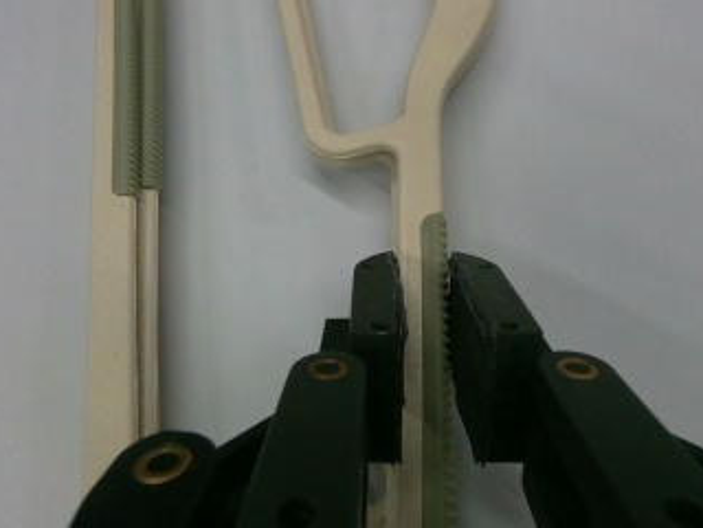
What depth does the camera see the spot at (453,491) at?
Its depth is about 8.0 centimetres.
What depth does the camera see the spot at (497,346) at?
Its depth is about 6.8 centimetres.
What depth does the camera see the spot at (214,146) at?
Its depth is about 15.0 centimetres.
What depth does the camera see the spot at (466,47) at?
Its depth is about 12.3 centimetres.
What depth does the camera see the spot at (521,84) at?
Its depth is about 14.0 centimetres.
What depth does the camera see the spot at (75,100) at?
Its depth is about 16.8 centimetres.
